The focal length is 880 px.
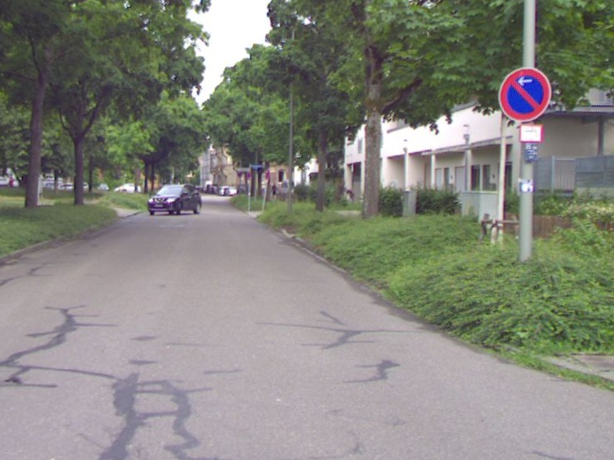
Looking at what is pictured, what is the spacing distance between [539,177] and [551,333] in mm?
25787

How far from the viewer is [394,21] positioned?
46.2 ft

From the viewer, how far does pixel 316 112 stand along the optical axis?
37.6 meters

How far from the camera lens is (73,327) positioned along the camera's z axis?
889 centimetres

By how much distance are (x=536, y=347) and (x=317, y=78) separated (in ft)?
91.5

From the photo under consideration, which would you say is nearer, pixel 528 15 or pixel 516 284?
pixel 516 284

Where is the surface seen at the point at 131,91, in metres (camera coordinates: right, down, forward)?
(-8.24, -6.29, 40.72)

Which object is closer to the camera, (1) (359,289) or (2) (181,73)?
(1) (359,289)

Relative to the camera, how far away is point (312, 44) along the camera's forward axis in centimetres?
3501

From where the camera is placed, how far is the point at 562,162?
3597cm

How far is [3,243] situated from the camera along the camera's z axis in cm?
1784

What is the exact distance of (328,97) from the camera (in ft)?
113

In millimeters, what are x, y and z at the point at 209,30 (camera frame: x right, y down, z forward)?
(-3179, -6277, 28448)

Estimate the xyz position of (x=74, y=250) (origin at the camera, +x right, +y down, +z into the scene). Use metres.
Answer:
(-5.49, 0.47, 20.27)

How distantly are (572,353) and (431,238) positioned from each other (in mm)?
7483

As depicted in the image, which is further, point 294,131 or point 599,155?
point 294,131

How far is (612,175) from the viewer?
2841 cm

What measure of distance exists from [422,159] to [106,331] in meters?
47.7

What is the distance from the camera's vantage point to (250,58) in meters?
61.3

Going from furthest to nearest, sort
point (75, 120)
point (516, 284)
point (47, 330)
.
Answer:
point (75, 120), point (516, 284), point (47, 330)

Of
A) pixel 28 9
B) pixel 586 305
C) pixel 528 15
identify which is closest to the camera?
pixel 586 305

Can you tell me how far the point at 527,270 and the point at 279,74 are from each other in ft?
81.3

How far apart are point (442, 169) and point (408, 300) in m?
35.9
